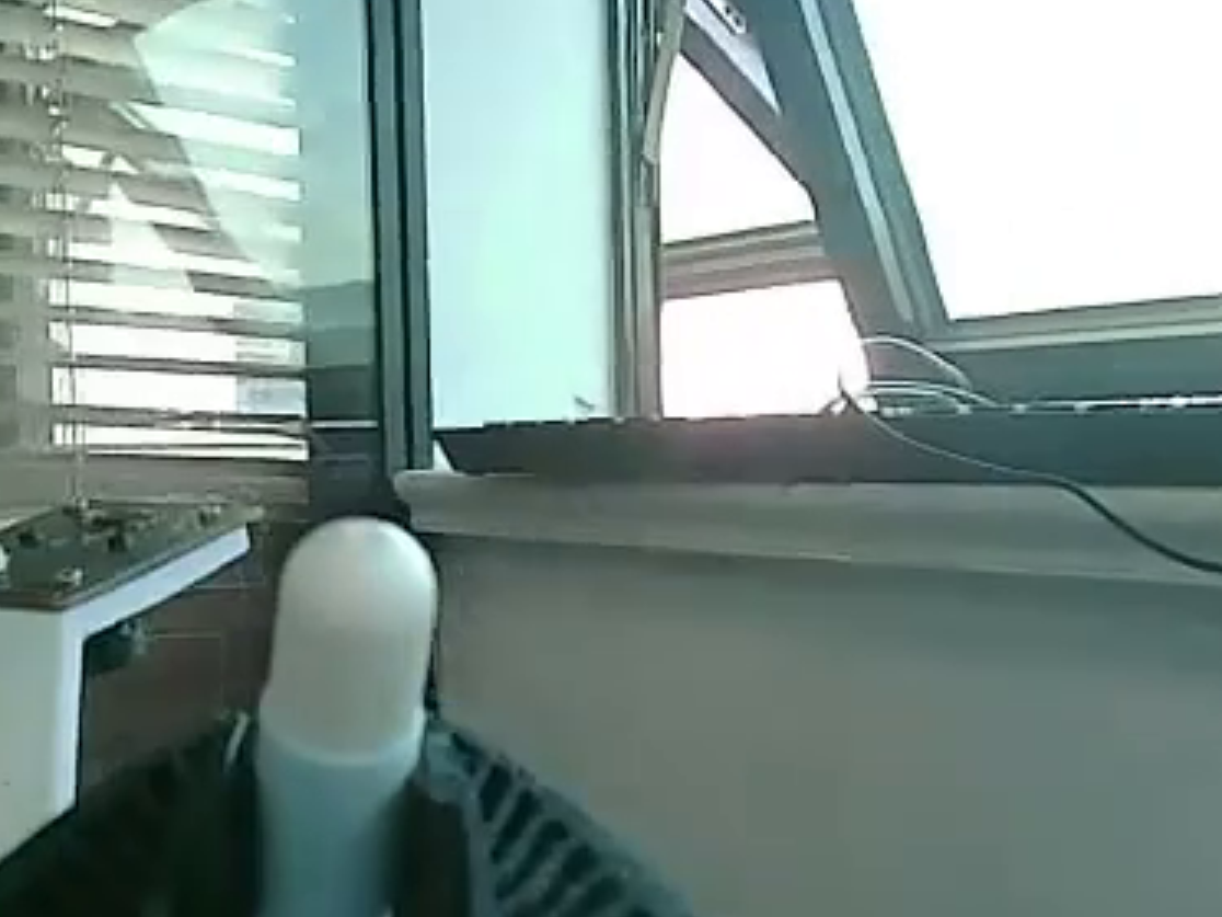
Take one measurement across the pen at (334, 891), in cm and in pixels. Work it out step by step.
Physical span ≈ 1.2 cm
Edge pixels: (259, 884), (396, 897)
Span in the image = √((396 − 259)² + (897 − 884)²) = 138 px
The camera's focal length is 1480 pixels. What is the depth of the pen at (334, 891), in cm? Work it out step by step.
Distance = focal length × physical span ÷ span in the image = 1480 × 1.2 ÷ 138 = 12.9 cm
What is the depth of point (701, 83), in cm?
120.8
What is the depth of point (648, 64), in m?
0.973
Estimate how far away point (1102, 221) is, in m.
0.867
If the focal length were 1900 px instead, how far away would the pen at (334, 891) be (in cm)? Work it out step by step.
Distance = focal length × physical span ÷ span in the image = 1900 × 1.2 ÷ 138 = 16.5 cm
